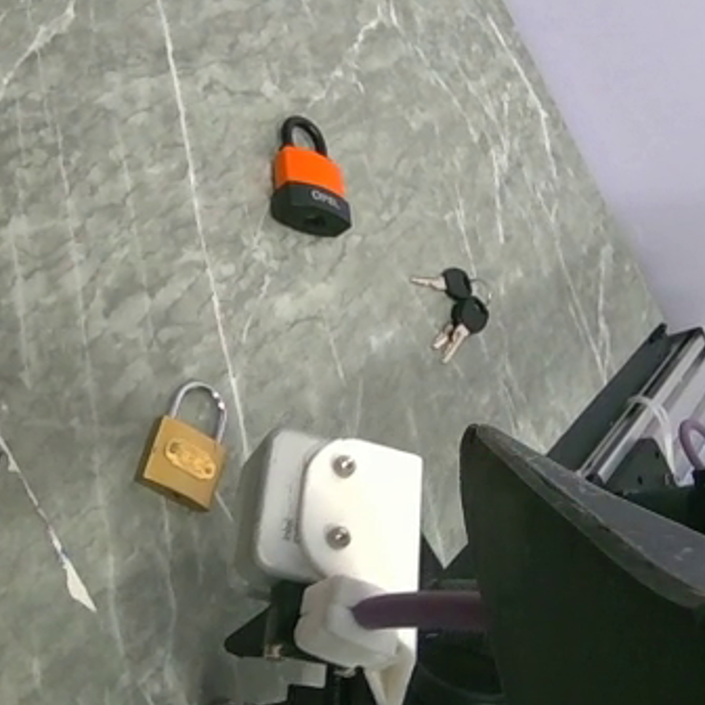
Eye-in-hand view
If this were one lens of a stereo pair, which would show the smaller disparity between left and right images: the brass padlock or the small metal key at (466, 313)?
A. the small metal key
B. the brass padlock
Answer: A
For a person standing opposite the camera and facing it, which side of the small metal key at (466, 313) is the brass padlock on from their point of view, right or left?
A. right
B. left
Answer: A
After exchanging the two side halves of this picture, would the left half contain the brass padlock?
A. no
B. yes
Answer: A
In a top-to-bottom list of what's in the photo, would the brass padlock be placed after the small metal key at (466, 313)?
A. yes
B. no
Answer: A
